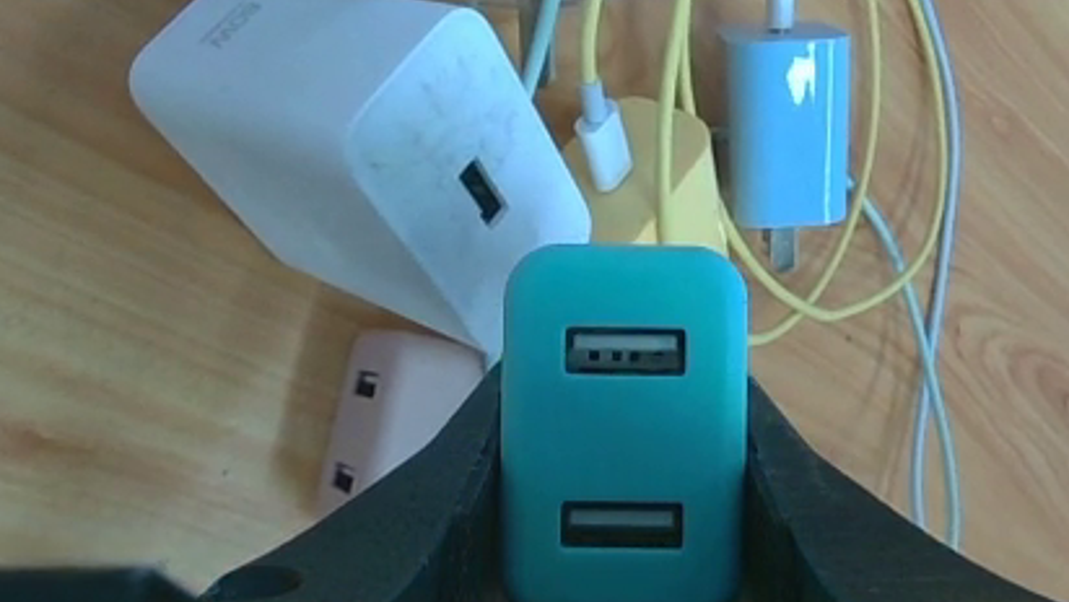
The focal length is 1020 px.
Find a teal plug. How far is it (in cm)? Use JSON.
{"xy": [626, 341], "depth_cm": 10.2}
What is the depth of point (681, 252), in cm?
10.4
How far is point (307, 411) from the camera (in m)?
0.20
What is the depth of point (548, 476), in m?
0.10
